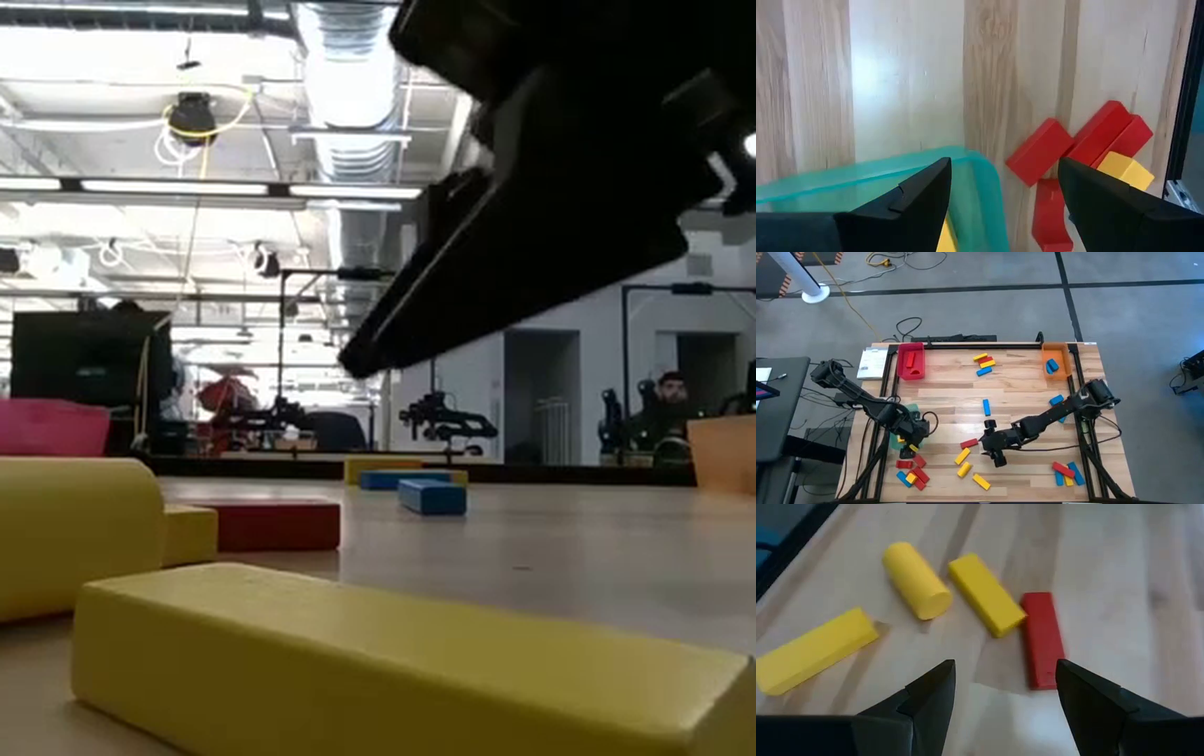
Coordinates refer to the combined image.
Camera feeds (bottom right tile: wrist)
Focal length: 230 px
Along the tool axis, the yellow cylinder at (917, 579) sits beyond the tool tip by 7.3 centimeters.
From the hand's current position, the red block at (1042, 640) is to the right.
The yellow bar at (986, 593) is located 8.7 centimeters from the end effector's fingertips.
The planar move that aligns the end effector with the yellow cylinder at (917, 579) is 5.9 centimeters left and 3.3 centimeters up.
